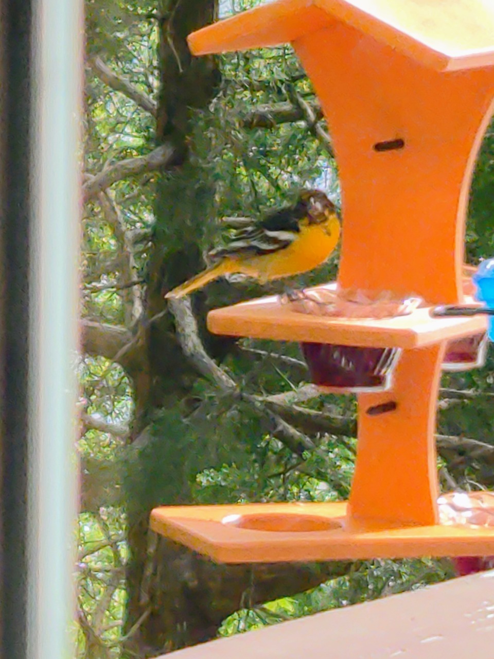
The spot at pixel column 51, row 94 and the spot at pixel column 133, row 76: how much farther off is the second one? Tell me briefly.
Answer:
Looks like 35.3 inches.
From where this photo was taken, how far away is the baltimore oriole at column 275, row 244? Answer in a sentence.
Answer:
It's about 43.1 inches away.
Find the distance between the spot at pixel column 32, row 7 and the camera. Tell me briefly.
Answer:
Approximately 20.3 inches.
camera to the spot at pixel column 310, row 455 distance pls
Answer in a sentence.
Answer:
I'd estimate 59.7 inches.
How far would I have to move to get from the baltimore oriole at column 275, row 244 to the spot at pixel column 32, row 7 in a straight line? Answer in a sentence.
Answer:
They're about 23.2 inches apart.
